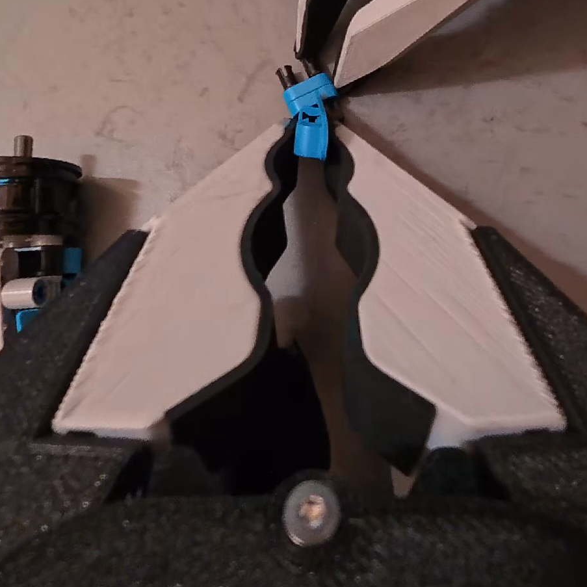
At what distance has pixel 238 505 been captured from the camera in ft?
0.19

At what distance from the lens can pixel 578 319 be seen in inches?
3.08

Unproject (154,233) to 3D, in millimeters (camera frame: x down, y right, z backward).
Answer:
(-12, -25, -94)

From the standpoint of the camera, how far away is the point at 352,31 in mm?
122

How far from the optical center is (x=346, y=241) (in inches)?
4.33

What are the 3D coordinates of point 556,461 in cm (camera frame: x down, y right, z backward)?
(1.8, 3.0, -6.5)

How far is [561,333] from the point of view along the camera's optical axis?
7.6 centimetres

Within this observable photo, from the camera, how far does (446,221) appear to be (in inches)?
3.73

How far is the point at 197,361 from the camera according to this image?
0.07m

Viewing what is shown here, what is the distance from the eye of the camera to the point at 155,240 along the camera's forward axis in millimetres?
93

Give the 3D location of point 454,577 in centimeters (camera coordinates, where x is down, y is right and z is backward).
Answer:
(2.4, 1.5, -5.4)

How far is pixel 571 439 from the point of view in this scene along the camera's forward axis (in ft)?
0.22
